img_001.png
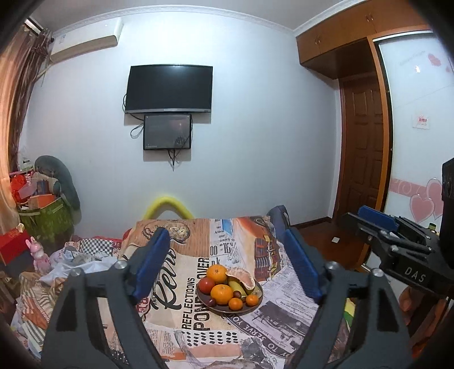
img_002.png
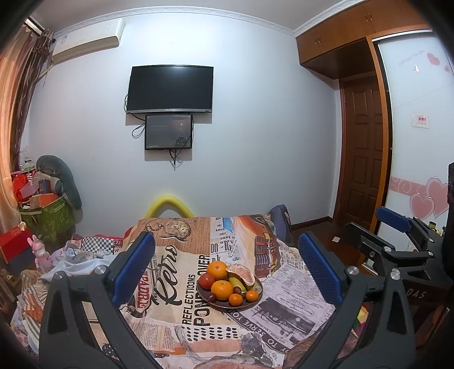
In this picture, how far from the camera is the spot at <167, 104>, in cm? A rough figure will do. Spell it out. one hundred twenty-six centimetres
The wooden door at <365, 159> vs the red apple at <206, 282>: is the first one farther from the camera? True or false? true
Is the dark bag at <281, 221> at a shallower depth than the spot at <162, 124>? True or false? false
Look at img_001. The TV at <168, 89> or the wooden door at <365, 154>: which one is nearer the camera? the TV
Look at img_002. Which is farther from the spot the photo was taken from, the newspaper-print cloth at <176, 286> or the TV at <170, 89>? the TV
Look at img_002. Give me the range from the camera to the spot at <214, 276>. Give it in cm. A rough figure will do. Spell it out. forty-seven centimetres
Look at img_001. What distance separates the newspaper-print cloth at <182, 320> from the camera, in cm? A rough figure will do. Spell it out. thirty-three centimetres
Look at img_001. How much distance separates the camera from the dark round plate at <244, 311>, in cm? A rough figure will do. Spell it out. thirty-seven centimetres
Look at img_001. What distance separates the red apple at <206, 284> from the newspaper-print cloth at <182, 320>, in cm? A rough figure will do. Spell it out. thirteen centimetres
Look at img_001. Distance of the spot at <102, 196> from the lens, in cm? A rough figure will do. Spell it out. one hundred twenty-six centimetres
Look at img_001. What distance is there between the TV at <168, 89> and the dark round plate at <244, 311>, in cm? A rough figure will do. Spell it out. one hundred forty-nine centimetres
